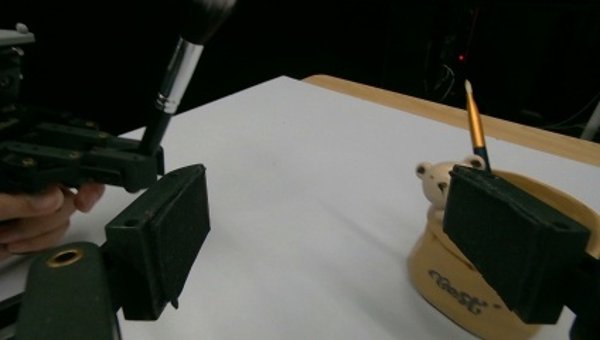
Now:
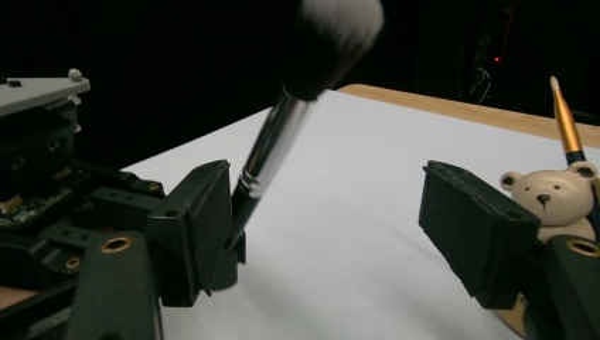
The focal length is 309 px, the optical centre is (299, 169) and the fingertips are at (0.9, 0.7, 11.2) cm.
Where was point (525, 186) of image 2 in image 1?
[431, 174]
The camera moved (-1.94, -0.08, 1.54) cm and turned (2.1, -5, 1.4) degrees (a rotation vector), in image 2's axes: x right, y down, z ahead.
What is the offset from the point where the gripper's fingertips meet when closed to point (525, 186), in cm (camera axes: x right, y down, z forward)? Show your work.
In image 1: (431, 174)
Lens distortion: small
Without the rotation = (431, 174) rotated by (-2.1, 5, -1.4) degrees = (465, 182)
Parallax in x = 465 - 525 = -60 px
Pixels from centre = 465 - 299 = 166 px
Depth = (focal length * move right - pixels from centre * move ahead) / parallax = (309 * (-1.94) - 166 * 1.54) / (-60) = (-599.46 - 255.64) / (-60) = -855.1 / (-60) = 14.3 cm
Right of the camera = (x - centre x) * depth / focal length = (525 - 299) * 14.3 / 309 = 10.5 cm
Down from the camera = (y - centre y) * depth / focal length = (186 - 169) * 14.3 / 309 = 0.8 cm
Offset = (right, down, depth) - fingertips = (10.5, 0.8, 14.3) - (0.9, 0.7, 11.2) = (9.6, 0.1, 3.1) cm
Between the fingers? no
